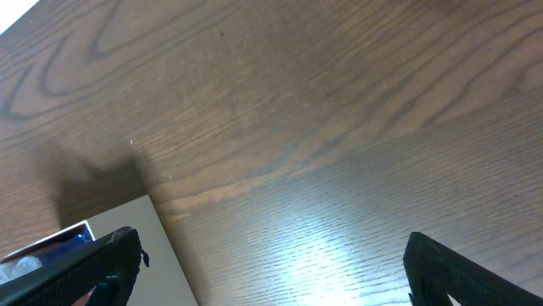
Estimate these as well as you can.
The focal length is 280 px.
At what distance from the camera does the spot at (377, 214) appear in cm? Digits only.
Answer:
28.5
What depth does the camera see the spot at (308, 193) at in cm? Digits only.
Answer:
30.3
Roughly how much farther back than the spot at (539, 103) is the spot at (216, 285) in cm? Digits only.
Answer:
12.3
